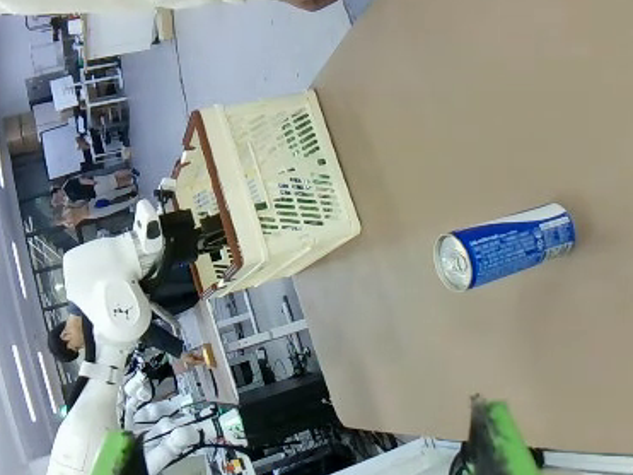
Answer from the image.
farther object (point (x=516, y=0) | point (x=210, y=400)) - Point (x=210, y=400)
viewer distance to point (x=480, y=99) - 64 centimetres
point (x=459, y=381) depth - 81 centimetres
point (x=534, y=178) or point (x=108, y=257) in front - Point (x=534, y=178)
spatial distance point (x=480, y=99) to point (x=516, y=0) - 12 centimetres
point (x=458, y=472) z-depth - 102 centimetres
